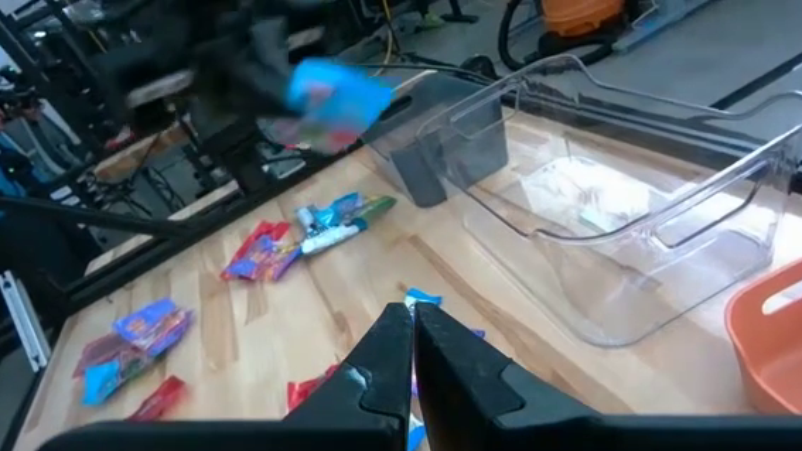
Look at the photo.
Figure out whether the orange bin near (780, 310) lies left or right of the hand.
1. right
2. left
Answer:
1
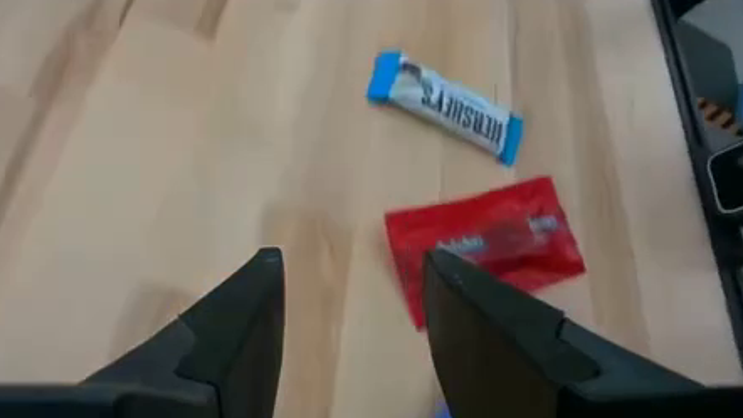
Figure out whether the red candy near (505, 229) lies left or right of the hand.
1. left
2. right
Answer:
2
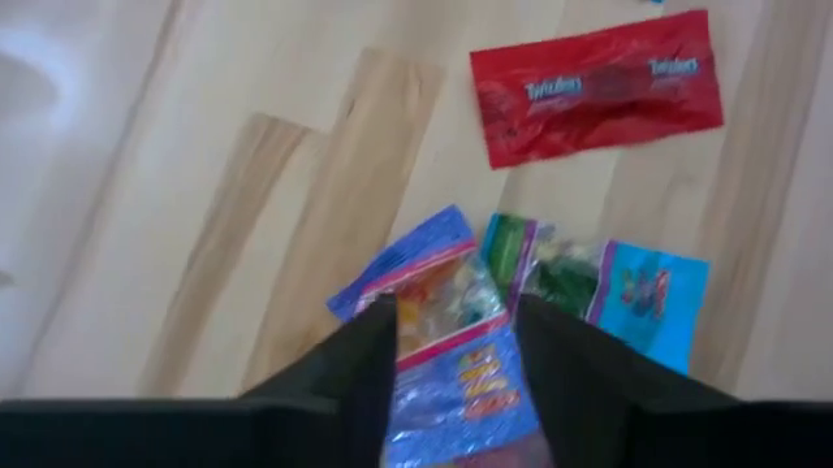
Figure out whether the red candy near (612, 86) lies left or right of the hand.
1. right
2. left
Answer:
1
